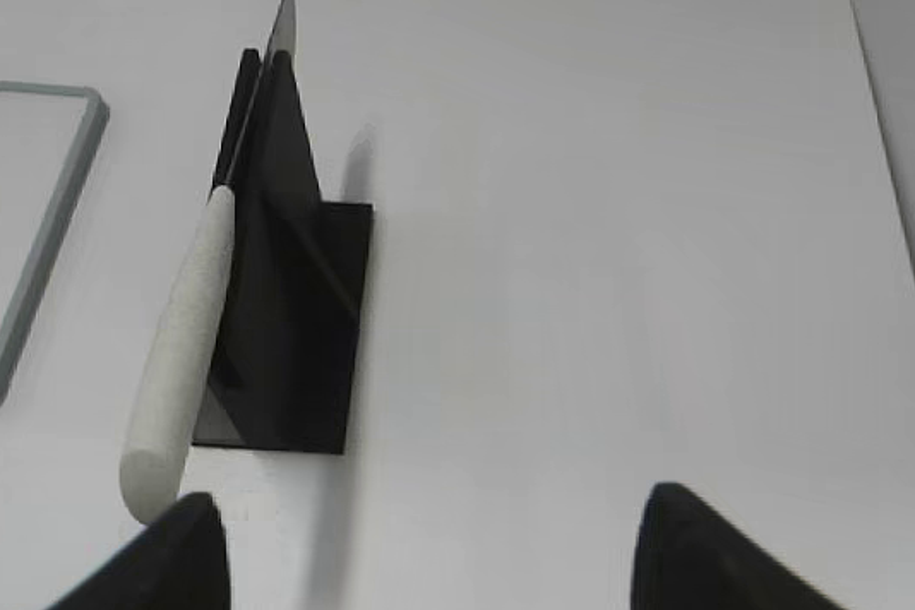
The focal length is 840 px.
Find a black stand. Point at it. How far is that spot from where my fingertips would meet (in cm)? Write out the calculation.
Where the fingertips would meet: pixel (435, 556), depth ≈ 12.1 cm
Black stand: pixel (278, 394), depth ≈ 41.2 cm
Ahead = object depth − fingertip depth = 41.2 − 12.1 = 29.1 cm
Right of the fingertips ≈ -8.0 cm
Down from the fingertips ≈ -1.8 cm
Distance = √(ahead² + right² + down²) = √(29.1² + (-8.0)² + (-1.8)²) = 30.2 cm
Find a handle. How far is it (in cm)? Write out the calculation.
Position in the image: (175, 372)
Edge pixels: (152, 346), (209, 360)
Size in the image = √((209 − 152)² + (360 − 346)²) = 59 px
True size ≈ 1.9 cm
Depth = focal length × true size ÷ size in the image = 840 × 1.9 ÷ 59 = 27.1 cm
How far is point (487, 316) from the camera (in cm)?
46.5
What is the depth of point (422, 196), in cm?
50.3
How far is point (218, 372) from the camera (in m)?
0.35
